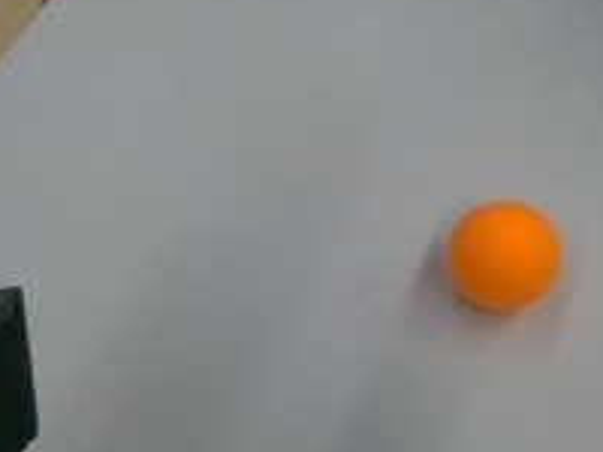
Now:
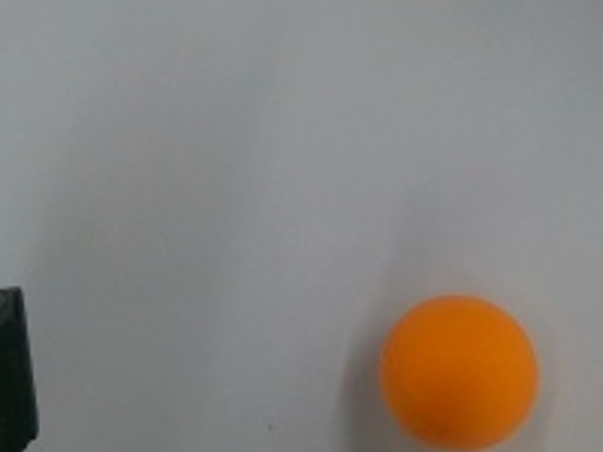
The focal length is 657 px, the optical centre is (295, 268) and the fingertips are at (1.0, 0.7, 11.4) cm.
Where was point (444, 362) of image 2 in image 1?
[494, 240]
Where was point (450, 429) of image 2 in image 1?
[492, 295]
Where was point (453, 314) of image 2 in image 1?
[503, 214]
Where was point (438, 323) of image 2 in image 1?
[491, 219]
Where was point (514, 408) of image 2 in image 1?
[541, 280]
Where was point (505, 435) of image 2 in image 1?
[532, 299]
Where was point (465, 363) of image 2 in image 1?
[508, 248]
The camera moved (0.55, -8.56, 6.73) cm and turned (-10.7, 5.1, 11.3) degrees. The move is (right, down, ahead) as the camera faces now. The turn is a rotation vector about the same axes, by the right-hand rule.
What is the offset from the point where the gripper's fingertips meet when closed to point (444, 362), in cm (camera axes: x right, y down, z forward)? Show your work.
In image 1: (494, 240)
Lens distortion: small
With the camera's turn undone = (494, 240) rotated by (10.7, -5.1, -11.3) degrees = (415, 84)
Parallax in y = 84 − 362 = -278 px
Pixels from centre = 84 − 268 = -184 px
Depth = (focal length × move down − pixels from centre × move ahead) / parallax = (657 × (-8.56) − (-184) × 6.73) / (-278) = (-5623.92 − (-1238.32)) / (-278) = -4385.6 / (-278) = 15.8 cm
Right of the camera = (x − centre x) × depth / focal length = (444 − 295) × 15.8 / 657 = 3.6 cm
Down from the camera = (y − centre y) × depth / focal length = (362 − 268) × 15.8 / 657 = 2.3 cm
Offset = (right, down, depth) − fingertips = (3.6, 2.3, 15.8) − (1.0, 0.7, 11.4) = (2.6, 1.6, 4.4) cm
Would the fingertips close on that exact spot? no
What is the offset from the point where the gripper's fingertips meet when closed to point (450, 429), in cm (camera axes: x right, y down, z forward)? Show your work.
In image 1: (492, 295)
Lens distortion: small
With the camera's turn undone = (492, 295) rotated by (10.7, -5.1, -11.3) degrees = (422, 140)
Parallax in y = 140 − 429 = -289 px
Pixels from centre = 140 − 268 = -128 px
Depth = (focal length × move down − pixels from centre × move ahead) / parallax = (657 × (-8.56) − (-128) × 6.73) / (-289) = (-5623.92 − (-861.44)) / (-289) = -4762.48 / (-289) = 16.5 cm
Right of the camera = (x − centre x) × depth / focal length = (450 − 295) × 16.5 / 657 = 3.9 cm
Down from the camera = (y − centre y) × depth / focal length = (429 − 268) × 16.5 / 657 = 4.0 cm
Offset = (right, down, depth) − fingertips = (3.9, 4.0, 16.5) − (1.0, 0.7, 11.4) = (2.9, 3.3, 5.1) cm
Would the fingertips close on that exact spot? no
